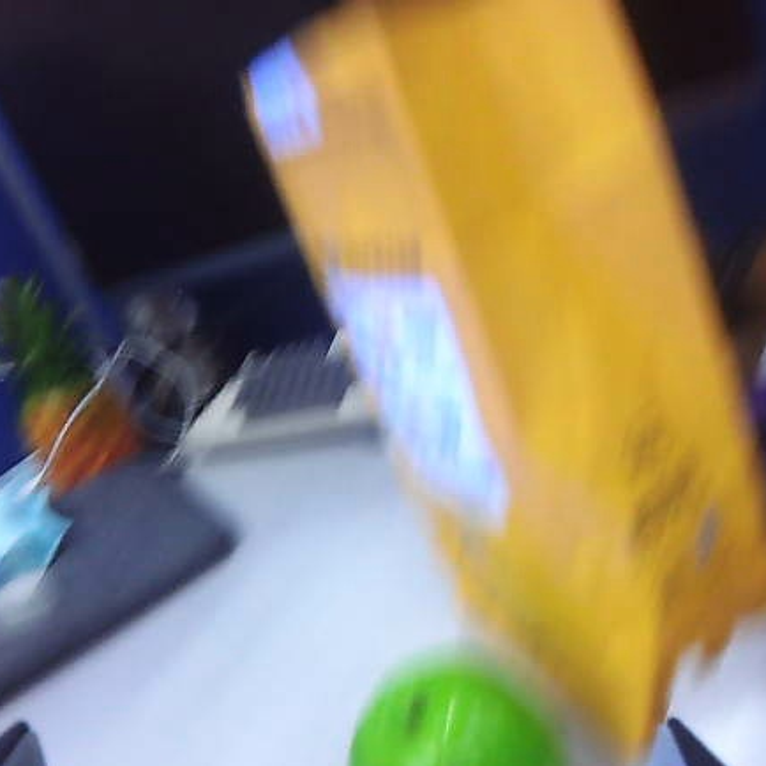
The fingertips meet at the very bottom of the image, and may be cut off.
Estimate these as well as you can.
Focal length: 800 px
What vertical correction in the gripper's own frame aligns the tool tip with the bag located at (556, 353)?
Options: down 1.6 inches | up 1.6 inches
down 1.6 inches
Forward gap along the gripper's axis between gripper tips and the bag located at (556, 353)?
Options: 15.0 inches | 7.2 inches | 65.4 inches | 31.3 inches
7.2 inches
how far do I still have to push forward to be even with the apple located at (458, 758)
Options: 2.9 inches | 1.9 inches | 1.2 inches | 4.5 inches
4.5 inches
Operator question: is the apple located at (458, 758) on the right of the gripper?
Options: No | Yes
Yes
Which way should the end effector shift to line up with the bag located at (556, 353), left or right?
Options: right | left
right
